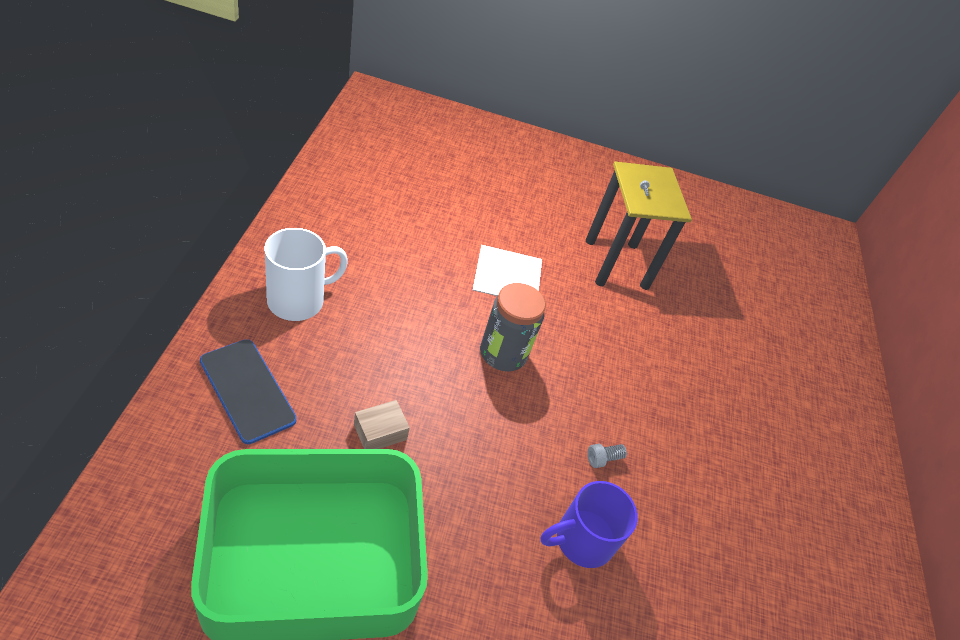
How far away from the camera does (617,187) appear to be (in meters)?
1.179

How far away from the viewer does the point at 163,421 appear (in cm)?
90.8

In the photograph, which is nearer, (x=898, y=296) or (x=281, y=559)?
(x=281, y=559)

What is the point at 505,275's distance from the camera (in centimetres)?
118.4

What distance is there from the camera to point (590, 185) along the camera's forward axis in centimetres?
138.5

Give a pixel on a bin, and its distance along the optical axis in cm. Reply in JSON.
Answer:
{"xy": [310, 545], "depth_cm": 84.1}

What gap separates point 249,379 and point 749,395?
73.8cm

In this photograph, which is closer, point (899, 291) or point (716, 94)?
point (899, 291)

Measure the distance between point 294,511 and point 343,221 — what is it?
511 mm

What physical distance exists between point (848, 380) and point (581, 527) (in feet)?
1.995

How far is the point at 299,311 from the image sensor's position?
1.032 meters

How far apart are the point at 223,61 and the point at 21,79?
71.3 centimetres

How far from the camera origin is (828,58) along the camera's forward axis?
1.253m

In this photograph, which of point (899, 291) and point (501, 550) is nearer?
point (501, 550)

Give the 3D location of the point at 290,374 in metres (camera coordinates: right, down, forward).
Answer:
(-0.257, 0.074, 0.987)

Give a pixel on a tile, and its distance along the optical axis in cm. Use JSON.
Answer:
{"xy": [505, 270], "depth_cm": 119.1}

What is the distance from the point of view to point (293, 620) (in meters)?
0.721

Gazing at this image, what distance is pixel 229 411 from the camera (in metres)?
0.925

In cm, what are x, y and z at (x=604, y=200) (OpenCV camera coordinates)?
(20.6, -19.7, 120.3)
